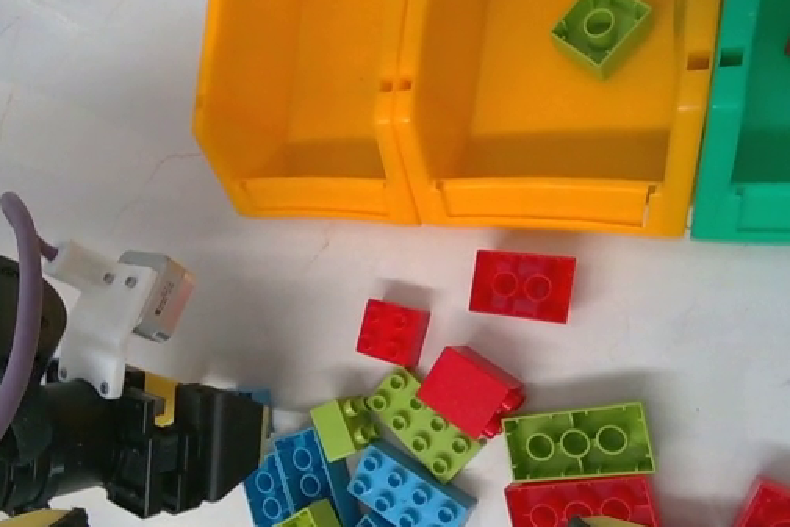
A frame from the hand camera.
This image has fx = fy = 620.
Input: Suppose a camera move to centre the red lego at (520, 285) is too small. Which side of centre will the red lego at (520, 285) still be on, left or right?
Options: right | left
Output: right
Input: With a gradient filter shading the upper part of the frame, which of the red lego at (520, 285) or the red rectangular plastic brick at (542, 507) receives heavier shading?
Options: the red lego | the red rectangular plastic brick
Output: the red lego
